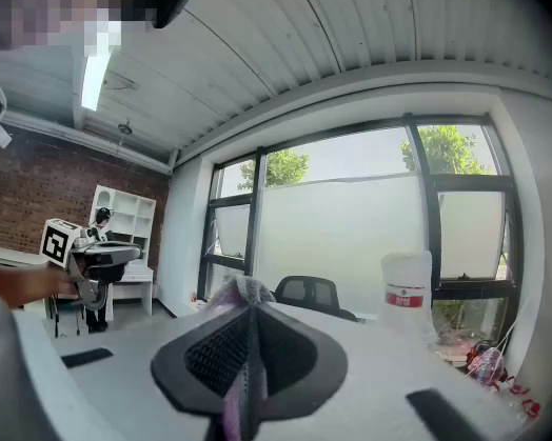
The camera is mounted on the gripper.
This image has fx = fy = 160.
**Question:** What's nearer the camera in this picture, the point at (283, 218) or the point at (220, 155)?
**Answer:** The point at (283, 218) is in front.

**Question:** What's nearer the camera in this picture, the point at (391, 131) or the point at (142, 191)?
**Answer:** The point at (391, 131) is in front.

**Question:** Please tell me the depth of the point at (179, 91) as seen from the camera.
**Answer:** Estimated at 1.30 metres.

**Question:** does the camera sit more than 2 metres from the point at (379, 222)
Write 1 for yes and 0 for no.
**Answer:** 0

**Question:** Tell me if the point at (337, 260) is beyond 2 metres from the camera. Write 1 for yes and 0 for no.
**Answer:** 0

